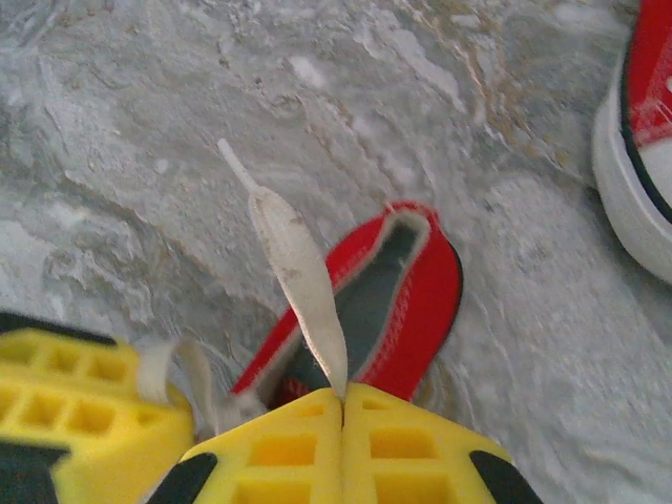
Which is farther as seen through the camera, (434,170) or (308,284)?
(434,170)

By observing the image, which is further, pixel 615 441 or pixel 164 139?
pixel 164 139

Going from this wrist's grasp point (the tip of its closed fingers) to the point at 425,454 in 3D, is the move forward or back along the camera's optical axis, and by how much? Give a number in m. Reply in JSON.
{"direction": "back", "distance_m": 0.024}

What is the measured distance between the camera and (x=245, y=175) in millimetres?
245

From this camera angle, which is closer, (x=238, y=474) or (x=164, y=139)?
(x=238, y=474)

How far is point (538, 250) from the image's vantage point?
0.634 ft

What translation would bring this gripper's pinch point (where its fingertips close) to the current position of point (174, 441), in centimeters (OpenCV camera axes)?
(-5.0, 2.2, 3.0)

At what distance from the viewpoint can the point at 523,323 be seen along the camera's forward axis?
0.188 meters

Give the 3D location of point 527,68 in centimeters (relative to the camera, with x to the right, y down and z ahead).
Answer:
(10.1, -9.7, 21.5)

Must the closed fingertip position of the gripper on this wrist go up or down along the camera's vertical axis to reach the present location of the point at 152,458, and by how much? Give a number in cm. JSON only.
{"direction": "down", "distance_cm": 2.4}

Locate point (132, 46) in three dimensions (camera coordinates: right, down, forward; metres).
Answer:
(-0.156, -0.157, 0.309)

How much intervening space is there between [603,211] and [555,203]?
20mm

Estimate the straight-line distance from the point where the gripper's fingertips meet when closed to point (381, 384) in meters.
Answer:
0.056

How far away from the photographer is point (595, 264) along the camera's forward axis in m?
0.185

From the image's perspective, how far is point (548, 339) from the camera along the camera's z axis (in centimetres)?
18.3

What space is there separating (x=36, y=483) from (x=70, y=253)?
0.219 meters

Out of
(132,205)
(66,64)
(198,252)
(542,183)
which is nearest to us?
(542,183)

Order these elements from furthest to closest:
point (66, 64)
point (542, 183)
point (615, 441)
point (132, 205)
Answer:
point (66, 64) → point (132, 205) → point (542, 183) → point (615, 441)

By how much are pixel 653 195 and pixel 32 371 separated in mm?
215

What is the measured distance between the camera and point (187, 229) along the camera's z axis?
0.255m

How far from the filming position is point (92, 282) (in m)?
0.267

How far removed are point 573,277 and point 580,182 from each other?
0.153ft

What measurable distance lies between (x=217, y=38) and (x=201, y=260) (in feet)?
0.525

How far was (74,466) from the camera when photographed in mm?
100

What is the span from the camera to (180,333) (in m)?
0.239

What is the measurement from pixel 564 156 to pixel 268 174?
0.524ft

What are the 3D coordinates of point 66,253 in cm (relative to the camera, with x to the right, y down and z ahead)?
(-18.6, 0.1, 27.9)
